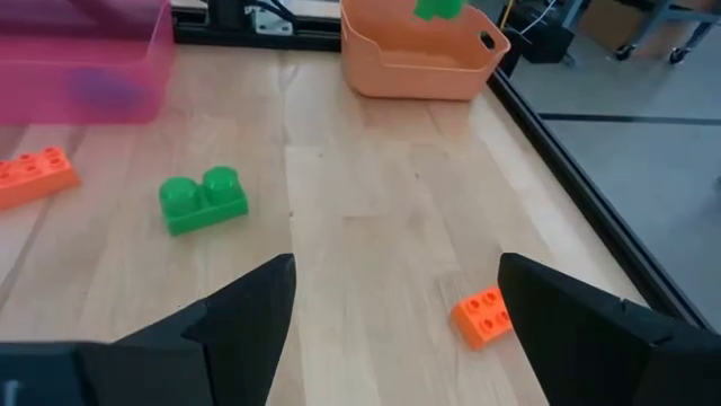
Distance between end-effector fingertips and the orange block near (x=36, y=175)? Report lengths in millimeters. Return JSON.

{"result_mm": 315}

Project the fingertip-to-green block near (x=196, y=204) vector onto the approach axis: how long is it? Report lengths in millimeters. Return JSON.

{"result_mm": 164}

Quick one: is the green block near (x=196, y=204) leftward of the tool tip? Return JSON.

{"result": true}

